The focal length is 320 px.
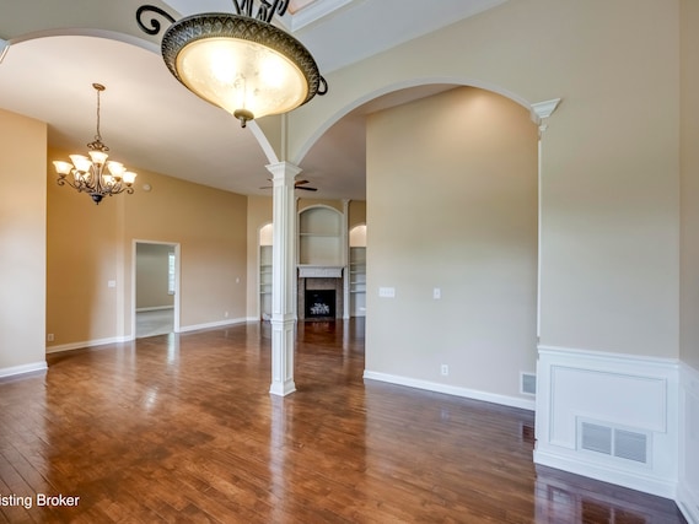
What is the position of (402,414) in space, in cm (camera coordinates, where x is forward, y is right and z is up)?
(326, 53, -154)

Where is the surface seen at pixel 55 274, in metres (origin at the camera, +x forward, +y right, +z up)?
(5.27, -5.09, -0.21)

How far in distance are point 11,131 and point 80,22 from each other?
3661 mm

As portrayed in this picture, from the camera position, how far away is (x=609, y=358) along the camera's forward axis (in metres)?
2.26

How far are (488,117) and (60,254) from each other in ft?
22.9

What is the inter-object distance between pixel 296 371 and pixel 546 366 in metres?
3.19

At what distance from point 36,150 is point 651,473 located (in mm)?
7418

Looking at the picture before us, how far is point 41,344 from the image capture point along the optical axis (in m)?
4.46

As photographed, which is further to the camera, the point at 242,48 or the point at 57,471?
the point at 57,471

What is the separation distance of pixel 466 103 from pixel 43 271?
20.4 feet

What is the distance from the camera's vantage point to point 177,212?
7140 mm

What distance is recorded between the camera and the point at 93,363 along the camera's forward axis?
474 centimetres

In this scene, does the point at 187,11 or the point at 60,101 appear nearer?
the point at 187,11

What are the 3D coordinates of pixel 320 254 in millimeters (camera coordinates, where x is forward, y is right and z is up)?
(9622, -918, 219)

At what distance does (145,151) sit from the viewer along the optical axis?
547 cm

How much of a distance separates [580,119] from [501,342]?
7.36ft

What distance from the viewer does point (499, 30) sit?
8.44ft

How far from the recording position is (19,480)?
2121 mm

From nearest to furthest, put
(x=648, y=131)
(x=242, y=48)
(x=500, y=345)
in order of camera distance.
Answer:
(x=242, y=48) < (x=648, y=131) < (x=500, y=345)

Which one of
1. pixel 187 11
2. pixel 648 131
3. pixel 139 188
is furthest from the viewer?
pixel 139 188

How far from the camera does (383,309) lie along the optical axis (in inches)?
166

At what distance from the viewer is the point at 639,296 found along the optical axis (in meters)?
2.20

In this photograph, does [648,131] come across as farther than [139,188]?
No
